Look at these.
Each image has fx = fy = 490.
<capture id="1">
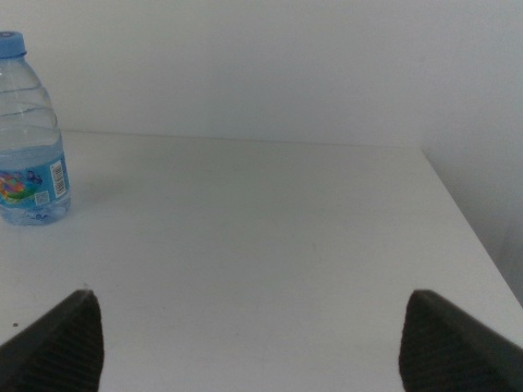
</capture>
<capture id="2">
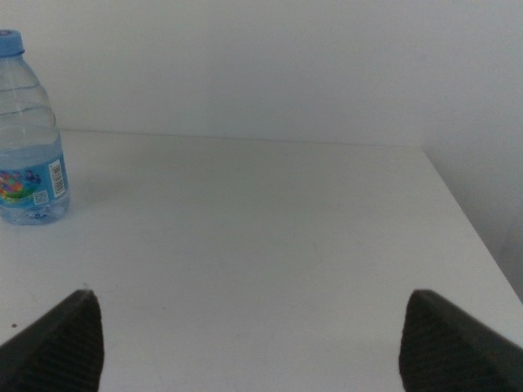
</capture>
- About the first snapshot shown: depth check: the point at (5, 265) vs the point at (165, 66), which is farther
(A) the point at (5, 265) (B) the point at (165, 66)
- (B) the point at (165, 66)
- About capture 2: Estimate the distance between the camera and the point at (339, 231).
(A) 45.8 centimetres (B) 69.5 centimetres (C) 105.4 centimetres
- (A) 45.8 centimetres
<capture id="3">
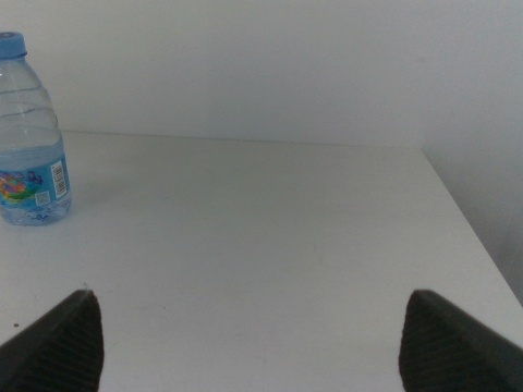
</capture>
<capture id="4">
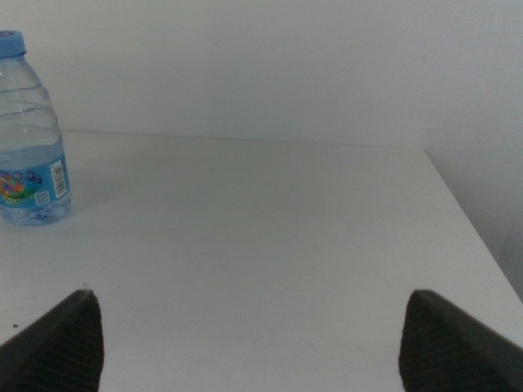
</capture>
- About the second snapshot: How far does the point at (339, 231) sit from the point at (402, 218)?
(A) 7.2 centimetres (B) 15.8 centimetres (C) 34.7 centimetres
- (A) 7.2 centimetres
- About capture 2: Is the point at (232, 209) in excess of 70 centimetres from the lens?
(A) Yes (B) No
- (B) No
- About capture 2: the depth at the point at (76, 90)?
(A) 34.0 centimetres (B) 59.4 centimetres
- (B) 59.4 centimetres
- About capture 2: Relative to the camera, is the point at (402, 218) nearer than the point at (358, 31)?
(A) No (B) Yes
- (B) Yes
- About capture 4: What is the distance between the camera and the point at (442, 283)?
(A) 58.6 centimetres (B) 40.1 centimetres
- (B) 40.1 centimetres
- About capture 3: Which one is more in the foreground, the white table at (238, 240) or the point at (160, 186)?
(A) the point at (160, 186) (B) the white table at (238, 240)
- (B) the white table at (238, 240)
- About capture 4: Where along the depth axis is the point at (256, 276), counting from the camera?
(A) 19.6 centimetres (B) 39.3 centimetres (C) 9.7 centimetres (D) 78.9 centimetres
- (B) 39.3 centimetres
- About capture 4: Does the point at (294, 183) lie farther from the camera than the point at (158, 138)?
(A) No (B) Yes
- (A) No
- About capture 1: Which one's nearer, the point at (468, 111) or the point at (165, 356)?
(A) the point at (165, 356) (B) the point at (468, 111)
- (A) the point at (165, 356)
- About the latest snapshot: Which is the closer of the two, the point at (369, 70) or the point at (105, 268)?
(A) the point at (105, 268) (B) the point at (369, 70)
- (A) the point at (105, 268)
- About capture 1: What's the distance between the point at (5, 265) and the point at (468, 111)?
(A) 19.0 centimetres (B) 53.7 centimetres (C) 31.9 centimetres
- (B) 53.7 centimetres
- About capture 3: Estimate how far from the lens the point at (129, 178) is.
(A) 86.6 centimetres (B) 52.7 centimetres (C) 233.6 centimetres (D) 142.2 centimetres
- (B) 52.7 centimetres
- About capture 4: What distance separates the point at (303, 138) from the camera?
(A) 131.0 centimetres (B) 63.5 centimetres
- (B) 63.5 centimetres
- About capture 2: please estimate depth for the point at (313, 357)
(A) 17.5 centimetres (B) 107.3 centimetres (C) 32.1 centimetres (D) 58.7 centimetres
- (C) 32.1 centimetres
